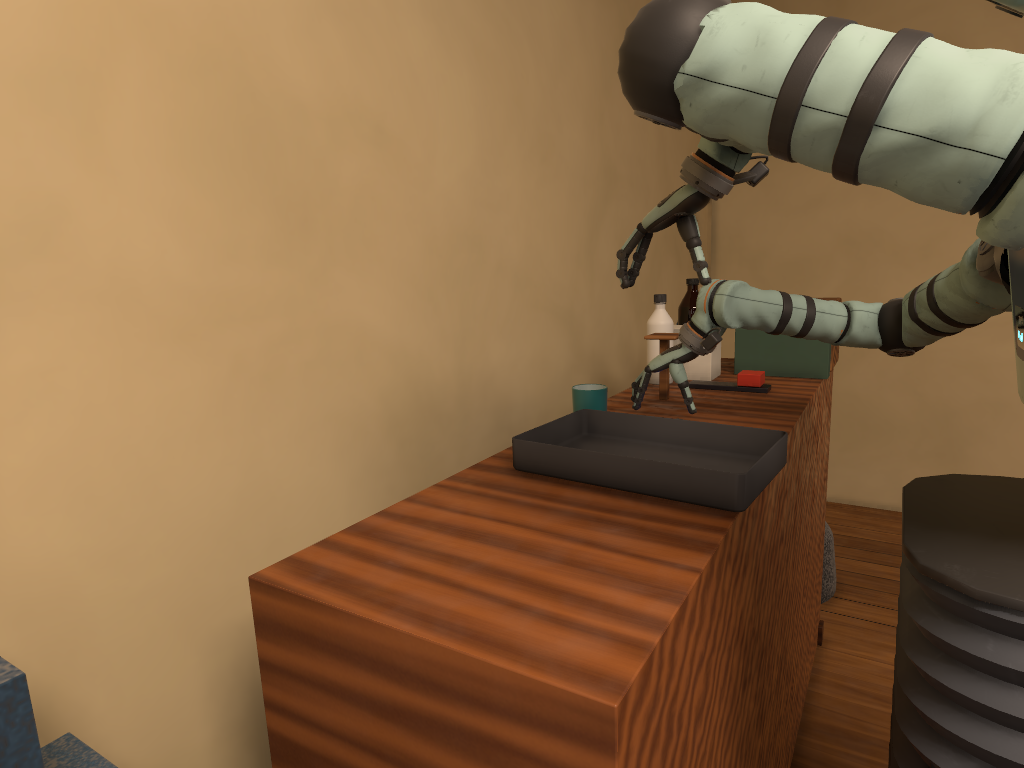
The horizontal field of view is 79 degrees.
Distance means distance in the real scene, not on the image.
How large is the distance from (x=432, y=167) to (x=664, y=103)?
2.805ft

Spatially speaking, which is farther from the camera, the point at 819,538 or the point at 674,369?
the point at 819,538

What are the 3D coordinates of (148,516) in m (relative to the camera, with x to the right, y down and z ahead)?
(-0.463, 0.169, 0.795)

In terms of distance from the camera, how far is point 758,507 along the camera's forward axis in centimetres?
85.6

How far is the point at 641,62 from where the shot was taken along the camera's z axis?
0.437m

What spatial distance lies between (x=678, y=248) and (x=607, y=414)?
68.27 inches

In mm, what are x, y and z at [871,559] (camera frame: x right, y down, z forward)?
(1371, 669, 2383)

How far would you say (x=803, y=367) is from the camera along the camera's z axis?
1.542 meters

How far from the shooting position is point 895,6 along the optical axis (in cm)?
250.1

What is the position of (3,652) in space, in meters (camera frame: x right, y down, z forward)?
(-0.547, 0.289, 0.672)

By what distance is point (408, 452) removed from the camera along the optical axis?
1218 mm

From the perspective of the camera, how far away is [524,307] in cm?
156.1

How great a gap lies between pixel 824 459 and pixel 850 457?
138.6cm

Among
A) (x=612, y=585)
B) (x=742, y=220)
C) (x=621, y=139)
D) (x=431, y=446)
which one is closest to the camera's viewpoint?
(x=612, y=585)

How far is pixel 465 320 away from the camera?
1.351 m

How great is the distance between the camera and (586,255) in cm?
184.8

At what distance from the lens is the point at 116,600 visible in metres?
0.768

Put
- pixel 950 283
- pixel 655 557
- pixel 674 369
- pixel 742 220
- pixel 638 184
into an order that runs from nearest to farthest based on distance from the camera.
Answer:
pixel 655 557 < pixel 950 283 < pixel 674 369 < pixel 638 184 < pixel 742 220

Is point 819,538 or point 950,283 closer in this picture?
point 950,283

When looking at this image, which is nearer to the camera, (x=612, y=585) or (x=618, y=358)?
(x=612, y=585)

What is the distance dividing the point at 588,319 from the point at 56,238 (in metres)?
1.405

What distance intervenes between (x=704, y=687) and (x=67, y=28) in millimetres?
986

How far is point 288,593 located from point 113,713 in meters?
0.386
